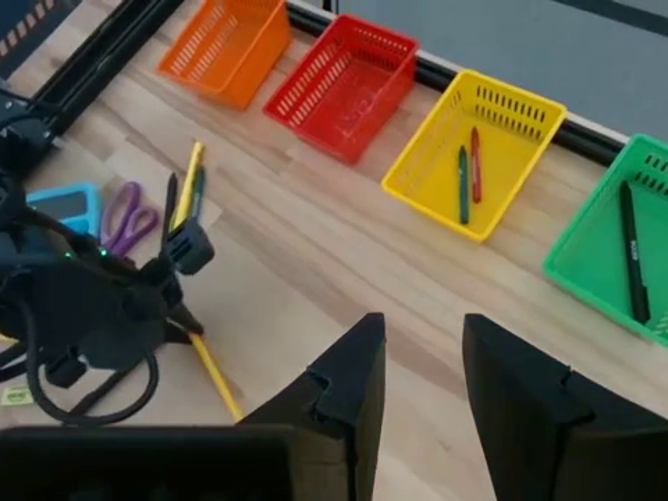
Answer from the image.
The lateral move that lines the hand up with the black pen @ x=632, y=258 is 20.9 centimetres to the right.
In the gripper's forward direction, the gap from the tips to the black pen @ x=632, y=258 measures 27.8 centimetres.
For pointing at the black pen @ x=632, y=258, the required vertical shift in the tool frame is down.
